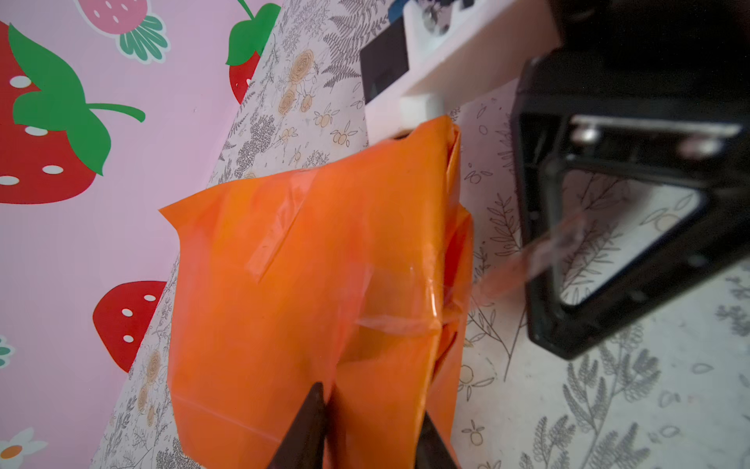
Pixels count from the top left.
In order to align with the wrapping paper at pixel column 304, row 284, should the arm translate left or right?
The wrapping paper at pixel column 304, row 284 is positioned to the gripper's left.

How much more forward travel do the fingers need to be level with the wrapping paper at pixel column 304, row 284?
Along the gripper's pointing direction, the wrapping paper at pixel column 304, row 284 lies ahead of the fingertips by 0.034 meters.

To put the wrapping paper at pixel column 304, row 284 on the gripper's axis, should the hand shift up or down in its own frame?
For pointing at the wrapping paper at pixel column 304, row 284, the required vertical shift in the gripper's frame is up.

